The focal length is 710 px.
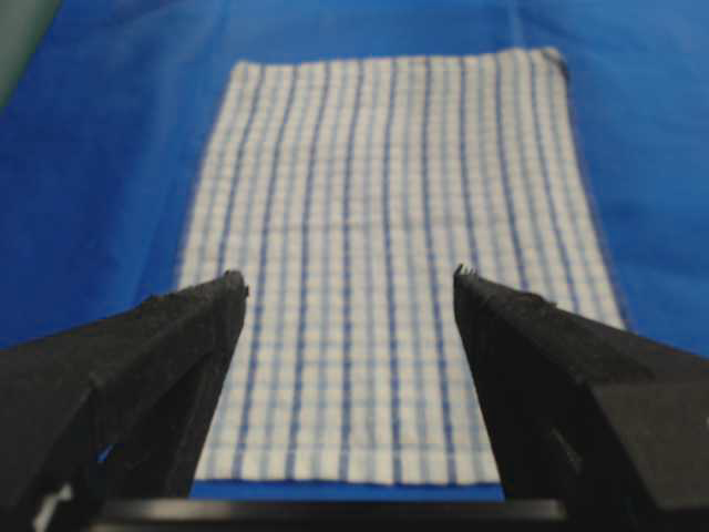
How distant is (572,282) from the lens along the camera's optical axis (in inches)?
16.36

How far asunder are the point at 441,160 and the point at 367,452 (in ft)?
0.73

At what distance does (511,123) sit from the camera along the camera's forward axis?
511mm

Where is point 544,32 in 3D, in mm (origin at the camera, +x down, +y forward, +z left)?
(-189, 581, -167)

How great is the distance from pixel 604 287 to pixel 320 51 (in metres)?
0.31

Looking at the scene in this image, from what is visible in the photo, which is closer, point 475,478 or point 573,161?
point 475,478

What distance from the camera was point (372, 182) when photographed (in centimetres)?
48.4

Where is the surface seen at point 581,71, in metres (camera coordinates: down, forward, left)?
(-0.147, 0.544, -0.185)

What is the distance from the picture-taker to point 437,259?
43.5cm

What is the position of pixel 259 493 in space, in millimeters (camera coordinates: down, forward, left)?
(115, 348, 41)

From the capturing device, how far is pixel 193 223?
473mm

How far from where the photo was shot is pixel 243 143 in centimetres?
52.1

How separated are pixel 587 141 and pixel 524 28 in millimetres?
146

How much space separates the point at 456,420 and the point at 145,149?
312mm

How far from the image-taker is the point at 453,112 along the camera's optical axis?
1.721 ft

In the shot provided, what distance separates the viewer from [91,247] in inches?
18.43

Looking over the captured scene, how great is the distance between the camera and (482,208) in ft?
1.50

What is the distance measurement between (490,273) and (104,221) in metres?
0.26

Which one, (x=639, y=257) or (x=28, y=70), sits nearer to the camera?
(x=639, y=257)

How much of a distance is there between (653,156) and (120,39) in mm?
455

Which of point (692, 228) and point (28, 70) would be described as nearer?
point (692, 228)
